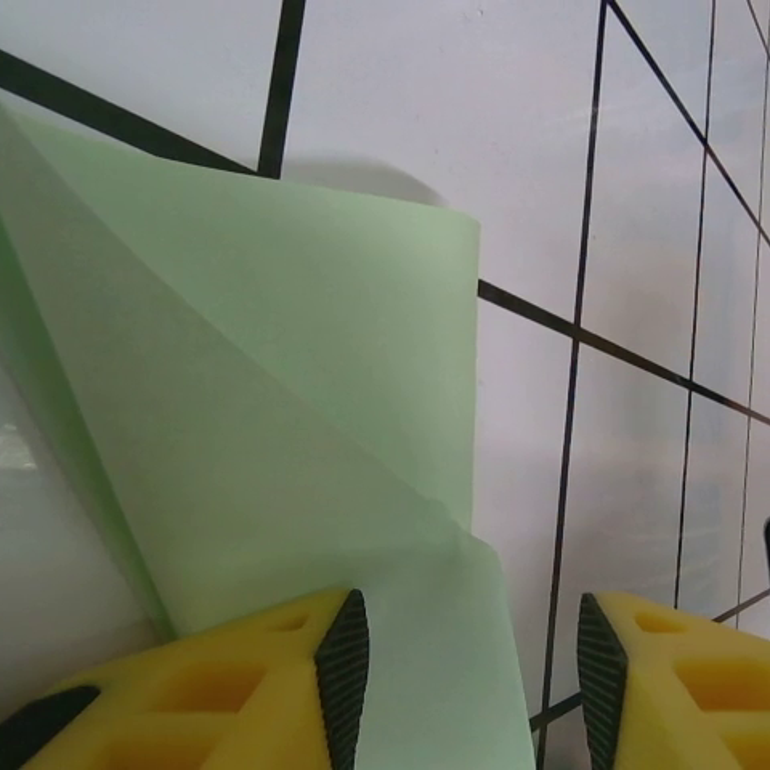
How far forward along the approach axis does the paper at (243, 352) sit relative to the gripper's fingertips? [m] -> 0.012
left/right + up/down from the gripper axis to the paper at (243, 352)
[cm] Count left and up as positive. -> (3.2, 3.8)
